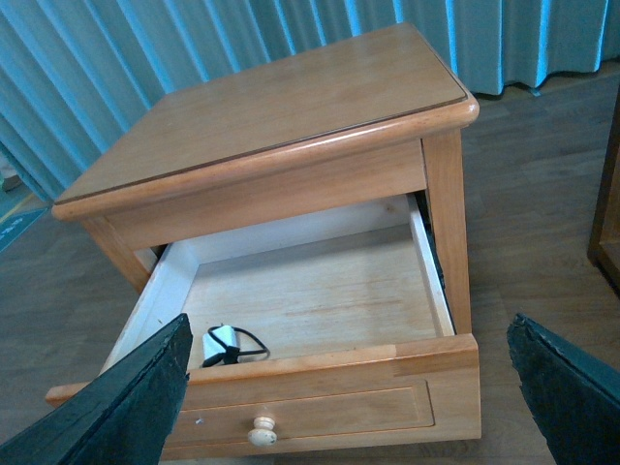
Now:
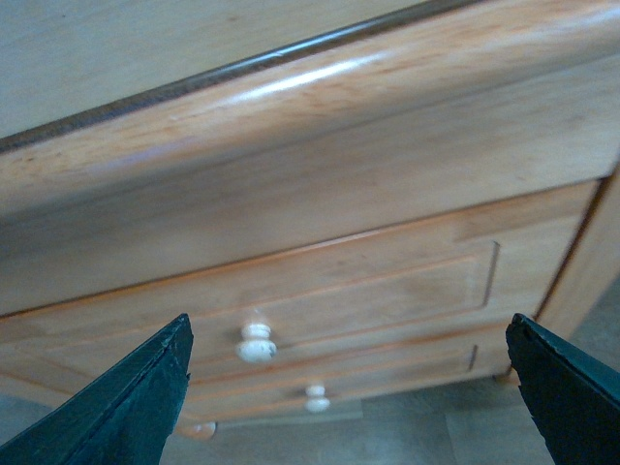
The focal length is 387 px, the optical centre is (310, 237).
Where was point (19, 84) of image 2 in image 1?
[223, 146]
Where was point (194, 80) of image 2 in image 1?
[281, 145]
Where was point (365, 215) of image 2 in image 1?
[334, 198]
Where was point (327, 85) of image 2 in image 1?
[316, 148]
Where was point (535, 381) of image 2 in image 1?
on the gripper
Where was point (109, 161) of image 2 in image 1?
[253, 165]
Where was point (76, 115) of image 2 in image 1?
[245, 153]
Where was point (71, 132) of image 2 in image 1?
[244, 157]
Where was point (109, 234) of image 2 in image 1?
[241, 197]
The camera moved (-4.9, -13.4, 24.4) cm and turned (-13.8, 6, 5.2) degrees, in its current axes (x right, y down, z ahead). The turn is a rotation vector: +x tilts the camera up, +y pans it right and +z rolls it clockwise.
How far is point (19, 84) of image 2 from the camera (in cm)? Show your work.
Same point in image 1: (223, 146)
Lens distortion: small
With the camera's turn undone = (223, 146) rotated by (13.8, -6, -5.2) degrees = (155, 46)
Shift in x = 155 − 19 = 136 px
Pixels from centre = 155 − 310 = -155 px
Depth = (focal length × move right − pixels from centre × move ahead) / shift = (387 × (-4.9) − (-155) × 24.4) / 136 = (-1896.3 − (-3782)) / 136 = 1885.7 / 136 = 13.9 cm
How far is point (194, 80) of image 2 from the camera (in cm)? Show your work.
Same point in image 1: (281, 145)
Lens distortion: small
With the camera's turn undone = (281, 145) rotated by (13.8, -6, -5.2) degrees = (221, 41)
Shift in y = 41 − 80 = -39 px
Pixels from centre = 41 − 237 = -196 px
Depth = (focal length × move down − pixels from centre × move ahead) / shift = (387 × (-13.4) − (-196) × 24.4) / (-39) = (-5185.8 − (-4782.4)) / (-39) = -403.4 / (-39) = 10.3 cm
